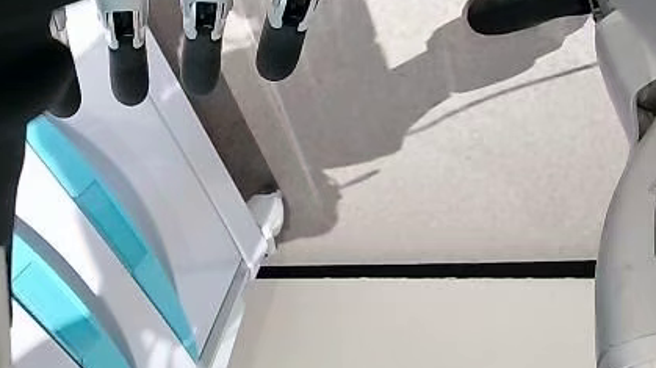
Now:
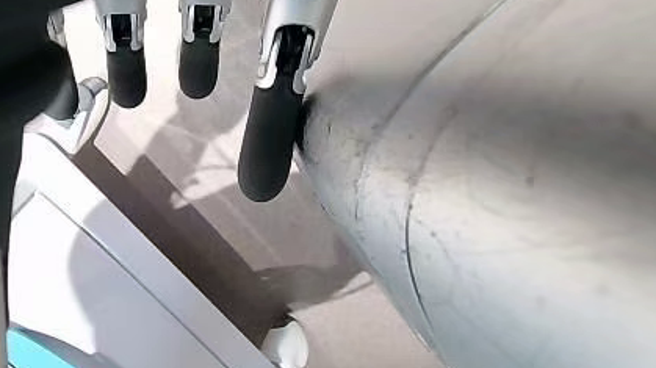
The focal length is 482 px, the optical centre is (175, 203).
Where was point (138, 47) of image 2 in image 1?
on the gripper
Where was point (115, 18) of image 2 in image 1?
on the gripper
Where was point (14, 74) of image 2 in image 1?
on the gripper
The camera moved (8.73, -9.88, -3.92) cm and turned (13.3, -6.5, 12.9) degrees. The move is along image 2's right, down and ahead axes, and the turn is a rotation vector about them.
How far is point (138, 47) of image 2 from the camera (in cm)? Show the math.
Same point in image 1: it moves with the camera, so can't triangulate
Estimated depth ≈ 14.9 cm
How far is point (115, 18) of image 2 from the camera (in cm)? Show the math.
Same point in image 1: it moves with the camera, so can't triangulate
Estimated depth ≈ 13.7 cm
